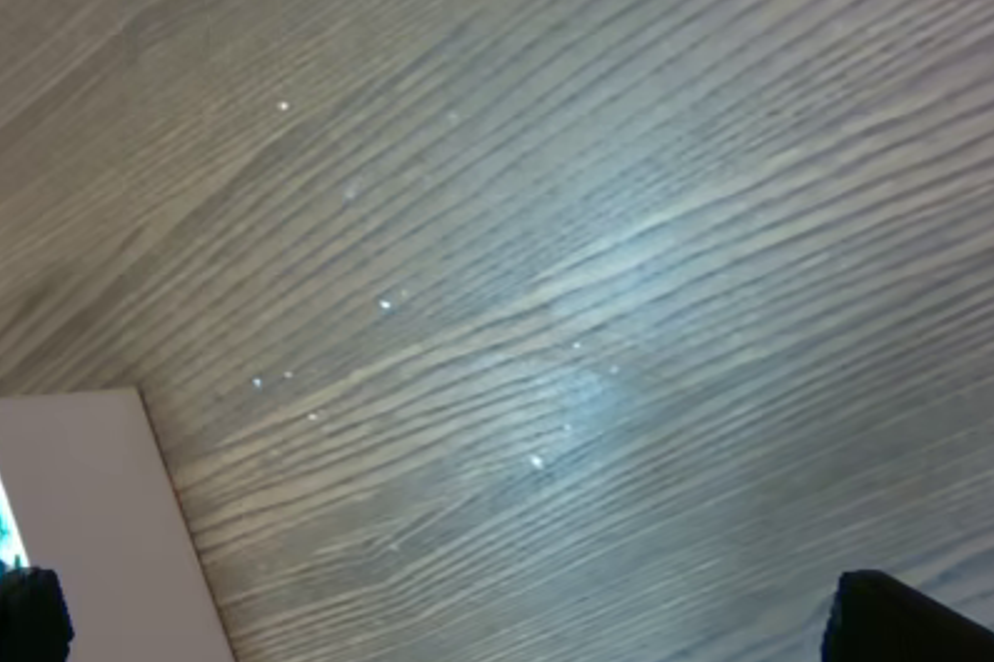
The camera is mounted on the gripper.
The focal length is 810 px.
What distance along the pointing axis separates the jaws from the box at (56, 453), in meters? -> 0.216 m.
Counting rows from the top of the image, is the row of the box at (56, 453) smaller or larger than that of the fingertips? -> The row number is smaller for the box at (56, 453).
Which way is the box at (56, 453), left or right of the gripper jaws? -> Left, that's it.
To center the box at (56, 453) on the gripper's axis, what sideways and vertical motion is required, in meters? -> Move 0.162 m to the left and 0.122 m down.
